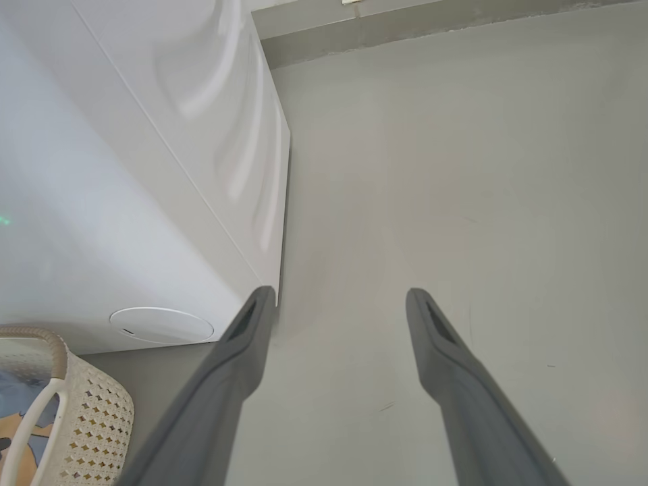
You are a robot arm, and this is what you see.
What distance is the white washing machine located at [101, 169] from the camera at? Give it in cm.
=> 18.3
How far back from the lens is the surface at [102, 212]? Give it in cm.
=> 21.1
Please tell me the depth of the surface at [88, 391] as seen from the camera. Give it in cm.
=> 32.6
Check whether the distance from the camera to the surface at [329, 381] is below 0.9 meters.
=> Yep
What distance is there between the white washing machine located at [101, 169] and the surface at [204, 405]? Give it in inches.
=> 6.7
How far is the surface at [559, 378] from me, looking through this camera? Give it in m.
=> 0.312
